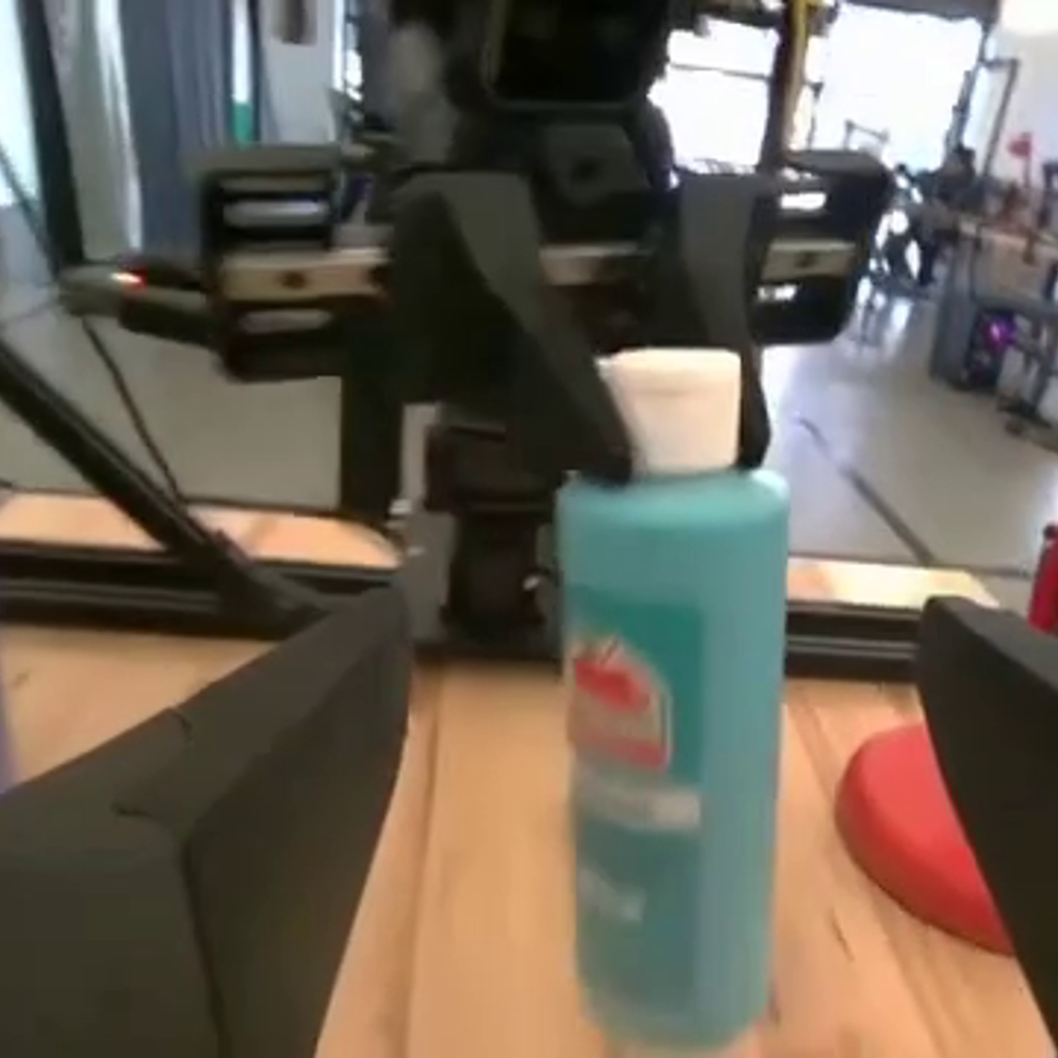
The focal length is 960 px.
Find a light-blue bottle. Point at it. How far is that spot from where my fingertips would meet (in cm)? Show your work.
Where the fingertips would meet: at (684, 695), depth ≈ 10.9 cm
Light-blue bottle: at (674, 542), depth ≈ 18.4 cm
Forward = object depth − fingertip depth = 18.4 − 10.9 = 7.5 cm
Right of the fingertips ≈ 0.5 cm
Down from the fingertips ≈ -1.7 cm
Total distance = √(forward² + right² + down²) = √(7.5² + 0.5² + (-1.7)²) = 7.7 cm
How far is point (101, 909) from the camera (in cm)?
5.1
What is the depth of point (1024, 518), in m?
3.432
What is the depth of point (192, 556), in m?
0.548
